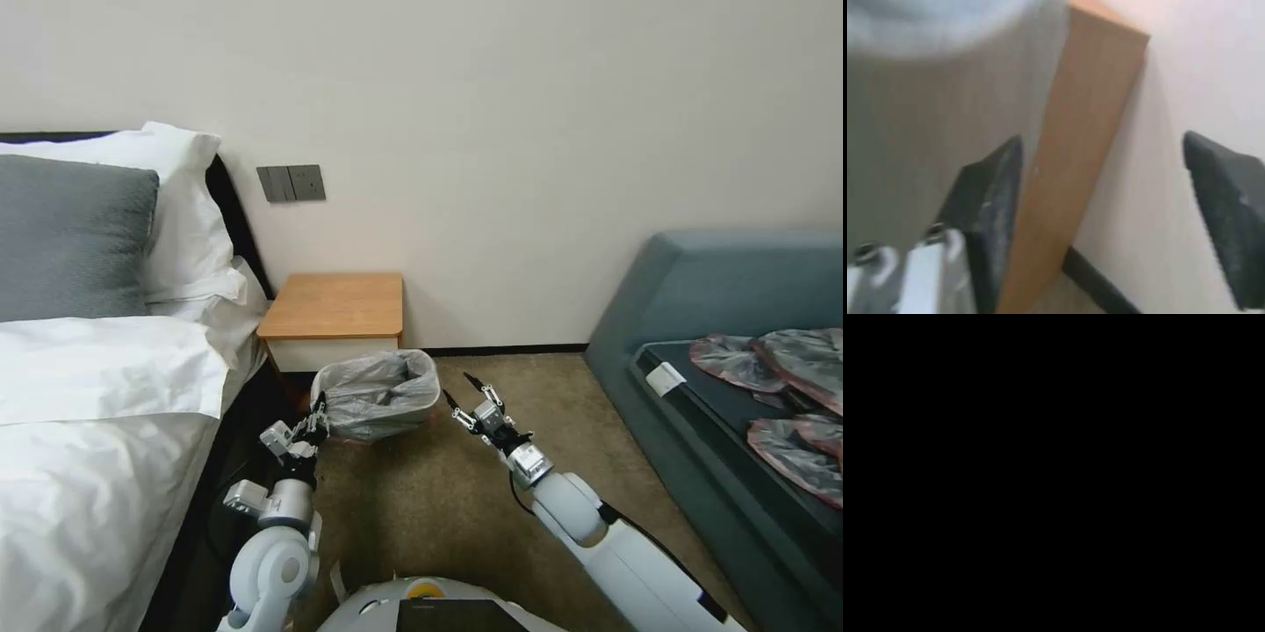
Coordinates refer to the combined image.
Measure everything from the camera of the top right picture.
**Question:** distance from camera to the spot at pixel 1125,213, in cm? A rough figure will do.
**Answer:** 67 cm

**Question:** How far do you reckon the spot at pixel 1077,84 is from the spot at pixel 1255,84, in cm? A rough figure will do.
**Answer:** 33 cm

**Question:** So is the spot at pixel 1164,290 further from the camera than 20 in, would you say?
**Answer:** yes

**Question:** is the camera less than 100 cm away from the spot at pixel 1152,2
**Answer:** yes

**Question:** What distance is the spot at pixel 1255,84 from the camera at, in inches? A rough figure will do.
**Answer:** 21 in

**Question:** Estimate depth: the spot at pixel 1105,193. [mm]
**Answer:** 688 mm

